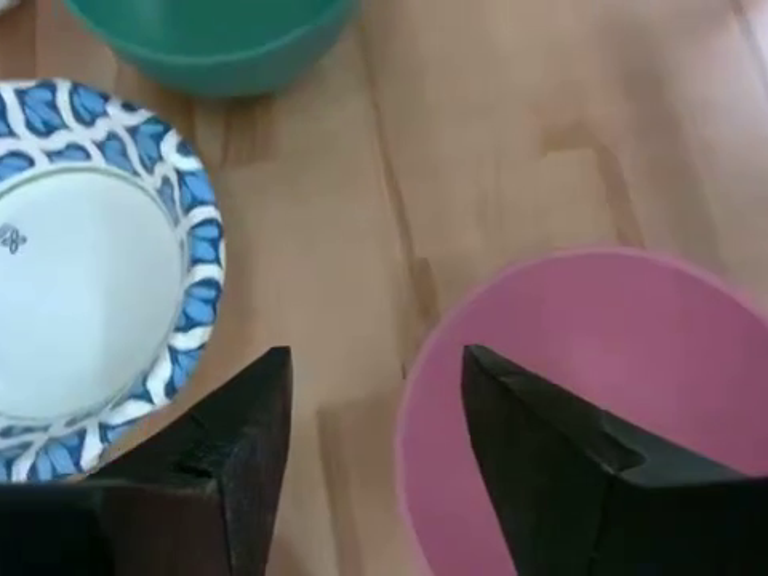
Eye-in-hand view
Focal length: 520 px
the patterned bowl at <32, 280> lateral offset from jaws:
left: 17cm
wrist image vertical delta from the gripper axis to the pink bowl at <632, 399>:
down: 7cm
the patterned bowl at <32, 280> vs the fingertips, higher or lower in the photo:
higher
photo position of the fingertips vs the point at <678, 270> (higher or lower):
lower
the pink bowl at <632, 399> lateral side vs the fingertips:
right
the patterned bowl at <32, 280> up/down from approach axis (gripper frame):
down: 3cm
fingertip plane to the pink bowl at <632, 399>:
10cm
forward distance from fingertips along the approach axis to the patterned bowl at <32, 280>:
15cm
